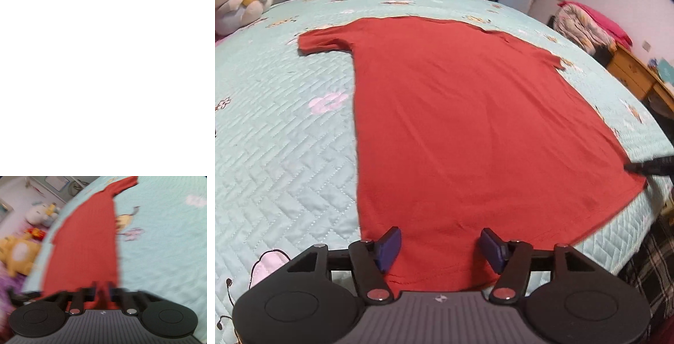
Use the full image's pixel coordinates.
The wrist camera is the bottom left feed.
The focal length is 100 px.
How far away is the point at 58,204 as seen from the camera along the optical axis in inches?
83.27

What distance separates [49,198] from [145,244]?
111.11 inches

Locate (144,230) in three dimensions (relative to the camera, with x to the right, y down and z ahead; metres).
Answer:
(0.078, -0.058, 0.168)

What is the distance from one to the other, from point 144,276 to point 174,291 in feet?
0.167

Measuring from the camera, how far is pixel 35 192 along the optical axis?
59.92 inches

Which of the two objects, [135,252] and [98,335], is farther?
[135,252]

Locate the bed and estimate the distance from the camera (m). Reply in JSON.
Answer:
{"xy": [161, 253], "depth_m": 0.126}

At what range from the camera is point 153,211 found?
0.550 feet

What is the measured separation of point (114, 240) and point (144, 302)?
0.159 m

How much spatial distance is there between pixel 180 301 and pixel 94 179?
2.598 m

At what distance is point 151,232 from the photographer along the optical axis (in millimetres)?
155

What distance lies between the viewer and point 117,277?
0.151m

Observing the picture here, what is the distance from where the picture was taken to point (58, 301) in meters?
0.064

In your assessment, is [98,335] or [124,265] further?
[124,265]

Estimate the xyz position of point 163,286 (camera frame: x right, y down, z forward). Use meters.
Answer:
(0.078, 0.034, 0.106)

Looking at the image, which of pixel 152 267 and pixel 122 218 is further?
pixel 122 218

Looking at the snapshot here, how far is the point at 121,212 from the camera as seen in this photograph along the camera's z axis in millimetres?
248

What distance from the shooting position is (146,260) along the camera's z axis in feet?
0.458
